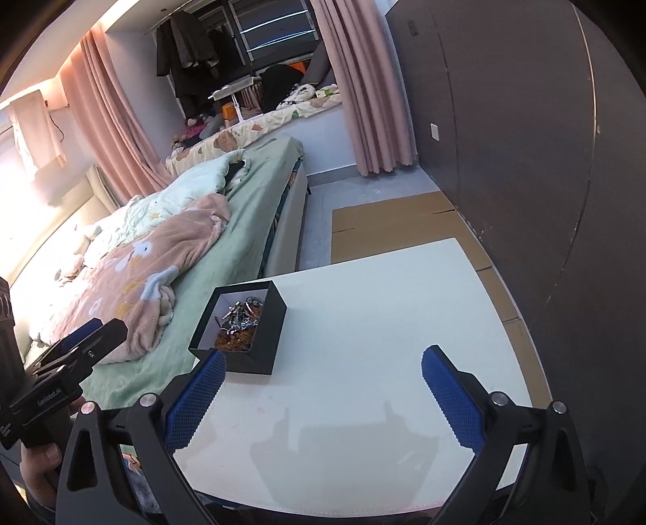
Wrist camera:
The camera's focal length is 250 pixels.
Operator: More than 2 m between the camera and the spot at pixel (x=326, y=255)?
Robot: Nope
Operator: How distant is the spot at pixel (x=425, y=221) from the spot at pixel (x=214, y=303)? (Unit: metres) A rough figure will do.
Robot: I'd say 1.09 m.
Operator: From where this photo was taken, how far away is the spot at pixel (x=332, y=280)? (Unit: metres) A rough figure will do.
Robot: Roughly 0.40 m from the viewpoint.
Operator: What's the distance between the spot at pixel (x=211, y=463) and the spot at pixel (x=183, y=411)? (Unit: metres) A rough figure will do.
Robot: approx 0.26 m
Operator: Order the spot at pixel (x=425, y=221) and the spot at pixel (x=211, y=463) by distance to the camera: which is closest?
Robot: The spot at pixel (x=211, y=463) sits closer.
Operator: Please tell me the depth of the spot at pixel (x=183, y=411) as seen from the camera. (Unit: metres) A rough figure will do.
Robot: Roughly 0.07 m.
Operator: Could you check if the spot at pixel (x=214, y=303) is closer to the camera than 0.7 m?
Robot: Yep
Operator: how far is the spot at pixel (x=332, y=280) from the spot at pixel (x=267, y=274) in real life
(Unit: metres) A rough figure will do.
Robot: approx 0.40 m
